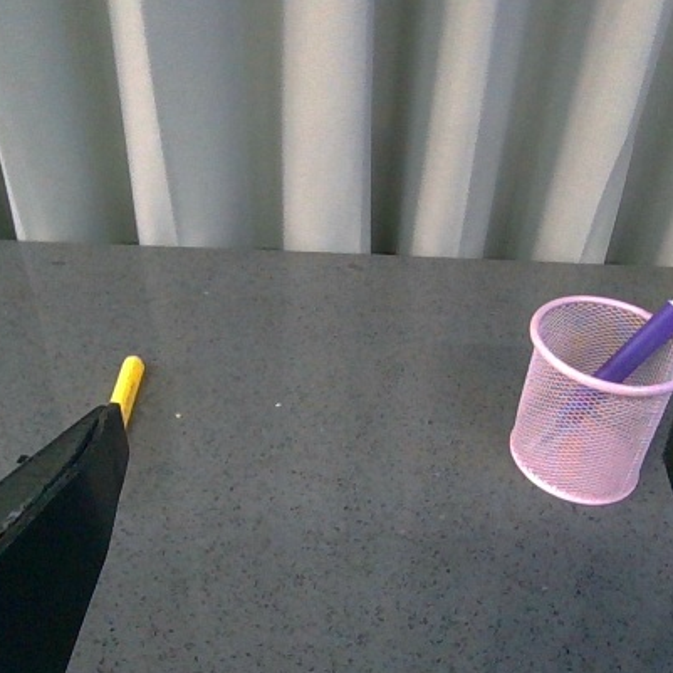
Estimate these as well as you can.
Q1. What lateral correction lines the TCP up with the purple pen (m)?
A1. Right: 0.189m

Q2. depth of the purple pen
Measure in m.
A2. 0.381m

